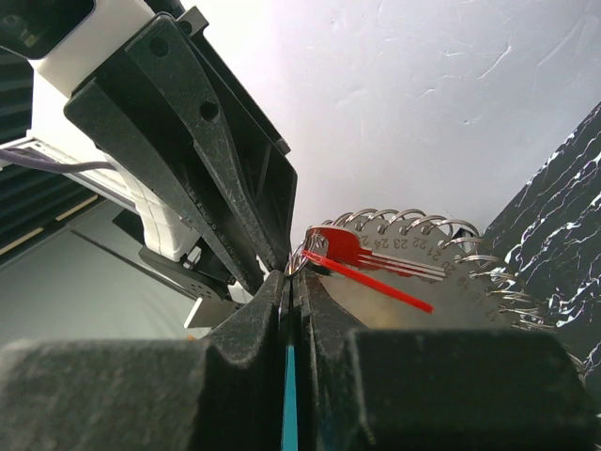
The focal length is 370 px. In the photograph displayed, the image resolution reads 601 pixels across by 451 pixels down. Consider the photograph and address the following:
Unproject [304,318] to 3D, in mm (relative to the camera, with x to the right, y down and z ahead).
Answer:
(1, 23, 96)

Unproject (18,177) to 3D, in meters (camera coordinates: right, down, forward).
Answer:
(-1.921, -0.352, 2.479)

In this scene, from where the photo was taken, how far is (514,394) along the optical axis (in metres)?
0.030

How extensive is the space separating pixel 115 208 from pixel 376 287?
385.6 centimetres

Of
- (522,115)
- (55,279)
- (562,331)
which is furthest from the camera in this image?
(55,279)

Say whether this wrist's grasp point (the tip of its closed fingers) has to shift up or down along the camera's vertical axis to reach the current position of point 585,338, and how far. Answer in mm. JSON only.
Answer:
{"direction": "down", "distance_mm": 87}

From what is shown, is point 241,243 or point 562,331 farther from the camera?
point 562,331

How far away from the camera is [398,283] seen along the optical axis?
148 millimetres

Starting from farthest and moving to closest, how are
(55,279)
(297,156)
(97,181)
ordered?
(55,279) > (97,181) > (297,156)

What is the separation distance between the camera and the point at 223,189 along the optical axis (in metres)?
0.161

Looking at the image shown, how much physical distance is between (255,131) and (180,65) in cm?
4.9

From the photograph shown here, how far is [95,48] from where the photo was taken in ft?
0.545

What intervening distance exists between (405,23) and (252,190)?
51.9cm

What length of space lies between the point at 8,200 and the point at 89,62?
9.851 feet

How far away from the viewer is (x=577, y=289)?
15.04 inches

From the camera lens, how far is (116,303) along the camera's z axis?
278.6 centimetres

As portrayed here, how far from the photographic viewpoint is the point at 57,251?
2.949 m

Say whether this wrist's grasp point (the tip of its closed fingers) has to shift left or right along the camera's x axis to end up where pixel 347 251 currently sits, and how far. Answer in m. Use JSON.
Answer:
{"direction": "right", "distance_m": 0.026}

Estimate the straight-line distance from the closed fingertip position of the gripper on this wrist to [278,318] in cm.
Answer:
4.4

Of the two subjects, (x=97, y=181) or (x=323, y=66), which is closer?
(x=323, y=66)

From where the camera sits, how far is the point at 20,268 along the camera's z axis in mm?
2728

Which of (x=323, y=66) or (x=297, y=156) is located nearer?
(x=323, y=66)

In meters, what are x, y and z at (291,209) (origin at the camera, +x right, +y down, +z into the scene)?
(-0.005, -0.010, 0.197)

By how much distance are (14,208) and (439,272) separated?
10.316 ft

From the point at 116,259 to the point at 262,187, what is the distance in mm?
3296

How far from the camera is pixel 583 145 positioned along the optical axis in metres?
0.494

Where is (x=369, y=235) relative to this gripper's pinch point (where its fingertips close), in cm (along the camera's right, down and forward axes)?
(3.6, -1.4, 0.2)
